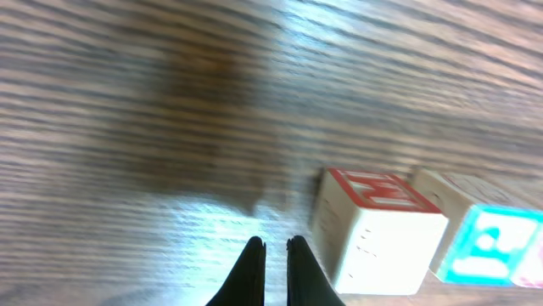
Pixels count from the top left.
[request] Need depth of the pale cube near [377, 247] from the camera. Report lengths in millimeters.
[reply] 82
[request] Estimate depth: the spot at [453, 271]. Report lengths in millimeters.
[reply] 92
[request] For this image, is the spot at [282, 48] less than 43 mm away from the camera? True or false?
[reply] false
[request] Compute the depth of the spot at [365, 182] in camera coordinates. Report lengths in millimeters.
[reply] 97
